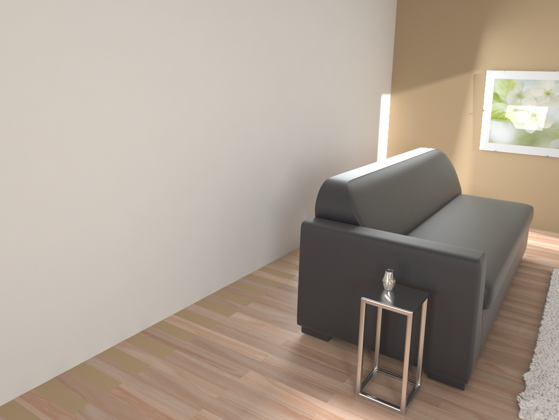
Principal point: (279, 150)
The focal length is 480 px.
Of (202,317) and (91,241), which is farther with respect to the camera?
(202,317)

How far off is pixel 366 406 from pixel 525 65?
12.7 feet

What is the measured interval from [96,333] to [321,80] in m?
2.60

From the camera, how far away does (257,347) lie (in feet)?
8.30

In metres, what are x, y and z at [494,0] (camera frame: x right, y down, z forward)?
(2.16, -1.50, 4.82)

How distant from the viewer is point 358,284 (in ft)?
7.91

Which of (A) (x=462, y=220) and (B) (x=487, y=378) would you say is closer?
(B) (x=487, y=378)

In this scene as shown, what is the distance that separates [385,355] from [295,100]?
197 centimetres

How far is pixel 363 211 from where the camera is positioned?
2.61 m

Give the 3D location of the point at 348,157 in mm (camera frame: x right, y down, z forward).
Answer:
(679, 72, 4721)

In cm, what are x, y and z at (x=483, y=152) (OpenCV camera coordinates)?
(213, 2, 503)

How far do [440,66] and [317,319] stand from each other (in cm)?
352

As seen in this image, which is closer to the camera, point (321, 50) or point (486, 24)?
point (321, 50)

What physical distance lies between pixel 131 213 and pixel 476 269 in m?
1.69

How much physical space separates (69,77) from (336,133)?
2.73 m

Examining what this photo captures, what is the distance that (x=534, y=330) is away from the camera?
2.81 m

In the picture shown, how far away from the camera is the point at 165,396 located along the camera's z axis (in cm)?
212

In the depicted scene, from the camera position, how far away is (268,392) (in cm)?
217

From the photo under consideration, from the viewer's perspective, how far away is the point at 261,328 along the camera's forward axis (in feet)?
8.92

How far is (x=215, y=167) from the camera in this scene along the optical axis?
3.03 meters

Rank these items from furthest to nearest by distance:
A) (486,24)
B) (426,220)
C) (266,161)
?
(486,24) > (266,161) > (426,220)

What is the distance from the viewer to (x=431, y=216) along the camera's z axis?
3.40 metres

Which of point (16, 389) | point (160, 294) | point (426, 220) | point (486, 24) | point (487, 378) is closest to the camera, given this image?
point (16, 389)
